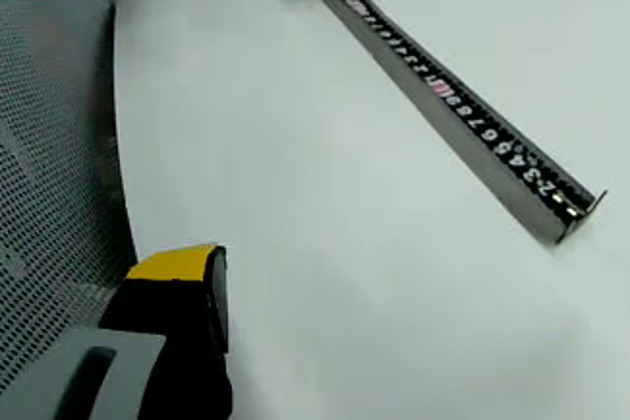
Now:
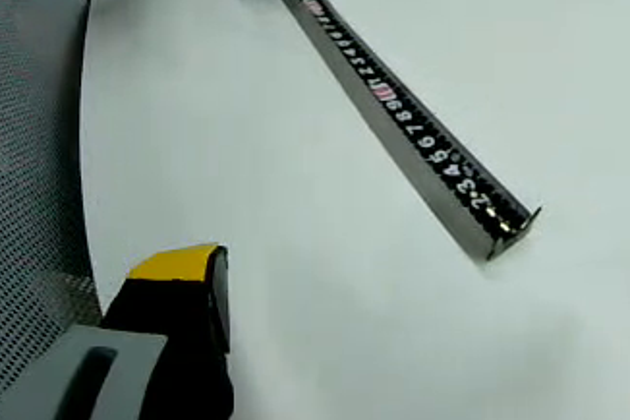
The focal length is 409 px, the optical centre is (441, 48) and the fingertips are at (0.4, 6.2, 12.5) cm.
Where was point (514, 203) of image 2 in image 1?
[579, 188]
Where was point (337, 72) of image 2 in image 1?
[390, 70]
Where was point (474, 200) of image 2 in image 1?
[541, 188]
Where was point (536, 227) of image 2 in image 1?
[598, 211]
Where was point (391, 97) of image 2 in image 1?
[449, 93]
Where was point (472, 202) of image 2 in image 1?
[540, 189]
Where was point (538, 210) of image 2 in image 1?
[603, 193]
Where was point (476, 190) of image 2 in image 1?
[542, 178]
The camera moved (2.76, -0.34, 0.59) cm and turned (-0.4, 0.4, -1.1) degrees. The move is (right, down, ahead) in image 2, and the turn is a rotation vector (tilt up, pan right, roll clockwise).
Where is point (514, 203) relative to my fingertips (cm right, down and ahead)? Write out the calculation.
Match in image 1: (579, 188)
Lens distortion: too large to triangulate
Depth ≈ 16.4 cm
Right of the camera ≈ 3.1 cm
Down from the camera ≈ 6.6 cm
From the fingertips = (right, down, depth) − fingertips = (3.1, 6.6, 16.4) − (0.4, 6.2, 12.5) = (2.7, 0.4, 3.9) cm
Between the fingers? no
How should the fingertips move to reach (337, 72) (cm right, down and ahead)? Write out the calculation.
Match in image 1: (390, 70)
Lens distortion: small
With the camera's turn undone = (390, 70) rotated by (0.4, -0.4, 1.1) degrees = (387, 66)
Parallax in x = 387 − 337 = 50 px
Pixels from centre = 387 − 441 = -54 px
Depth = (focal length × move right − pixels from centre × move ahead) ÷ parallax = (409 × 2.76 − (-54) × 0.59) ÷ 50 = (1128.84 − (-31.86)) ÷ 50 = 1160.7 ÷ 50 = 23.2 cm
Right of the camera = (x − centre x) × depth ÷ focal length = (337 − 441) × 23.2 ÷ 409 = -5.9 cm
Down from the camera = (y − centre y) × depth ÷ focal length = (72 − 48) × 23.2 ÷ 409 = 1.4 cm
From the fingertips = (right, down, depth) − fingertips = (-5.9, 1.4, 23.2) − (0.4, 6.2, 12.5) = (-6.3, -4.8, 10.7) cm
Between the fingers? no
